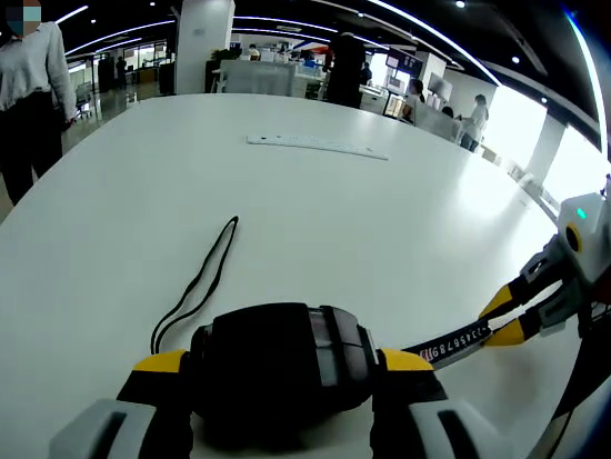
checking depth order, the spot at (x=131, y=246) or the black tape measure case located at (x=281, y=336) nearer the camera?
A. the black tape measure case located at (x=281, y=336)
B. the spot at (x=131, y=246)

A

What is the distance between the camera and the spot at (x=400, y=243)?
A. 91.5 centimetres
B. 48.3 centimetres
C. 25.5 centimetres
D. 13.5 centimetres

C

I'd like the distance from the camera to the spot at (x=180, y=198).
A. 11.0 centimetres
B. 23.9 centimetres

B

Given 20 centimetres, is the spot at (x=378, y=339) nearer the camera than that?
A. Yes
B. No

A

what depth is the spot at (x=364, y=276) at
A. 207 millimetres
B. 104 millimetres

A

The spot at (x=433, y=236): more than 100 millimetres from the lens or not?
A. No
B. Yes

B

